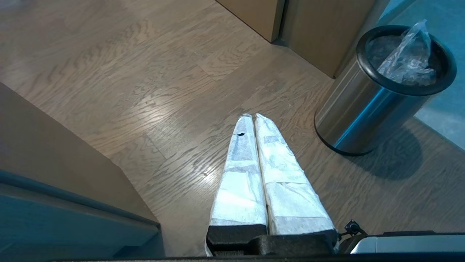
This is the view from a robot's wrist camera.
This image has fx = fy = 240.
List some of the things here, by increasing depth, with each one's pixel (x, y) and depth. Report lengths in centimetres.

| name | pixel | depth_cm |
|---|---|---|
| clear plastic bag | [408, 64] | 55.0 |
| stainless steel trash can | [363, 107] | 57.9 |

